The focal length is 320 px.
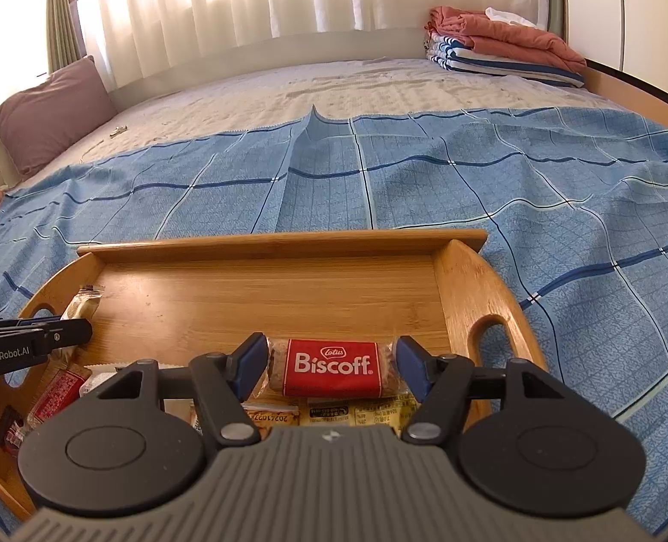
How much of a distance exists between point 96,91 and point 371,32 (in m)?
1.296

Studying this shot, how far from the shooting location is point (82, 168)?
49.6 cm

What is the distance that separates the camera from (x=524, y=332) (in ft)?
0.444

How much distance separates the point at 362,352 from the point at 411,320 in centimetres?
5.9

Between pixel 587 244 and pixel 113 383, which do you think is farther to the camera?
pixel 587 244

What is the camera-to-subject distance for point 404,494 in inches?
1.60

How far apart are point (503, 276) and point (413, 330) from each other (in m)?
0.083

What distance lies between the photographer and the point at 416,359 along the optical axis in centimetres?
10.0

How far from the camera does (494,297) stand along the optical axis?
0.527 ft

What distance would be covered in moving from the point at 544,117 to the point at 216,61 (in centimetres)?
130.4

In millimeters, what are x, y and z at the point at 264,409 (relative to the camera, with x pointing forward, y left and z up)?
(142, 33, -67)

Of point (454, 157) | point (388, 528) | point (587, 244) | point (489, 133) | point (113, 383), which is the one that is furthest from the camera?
point (489, 133)

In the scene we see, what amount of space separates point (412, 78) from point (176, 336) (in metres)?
0.903

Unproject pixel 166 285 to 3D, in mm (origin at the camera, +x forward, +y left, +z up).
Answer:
(226, 130, -12)

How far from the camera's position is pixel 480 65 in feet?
2.597

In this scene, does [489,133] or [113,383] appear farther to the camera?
[489,133]

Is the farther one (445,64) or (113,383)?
(445,64)

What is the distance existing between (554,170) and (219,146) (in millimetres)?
476

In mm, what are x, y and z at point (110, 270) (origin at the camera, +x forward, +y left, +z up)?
(246, 208, -1)

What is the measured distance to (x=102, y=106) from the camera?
108.0cm

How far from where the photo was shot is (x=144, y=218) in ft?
1.042

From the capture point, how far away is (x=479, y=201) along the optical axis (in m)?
0.276

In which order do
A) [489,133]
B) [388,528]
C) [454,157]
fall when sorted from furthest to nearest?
1. [489,133]
2. [454,157]
3. [388,528]
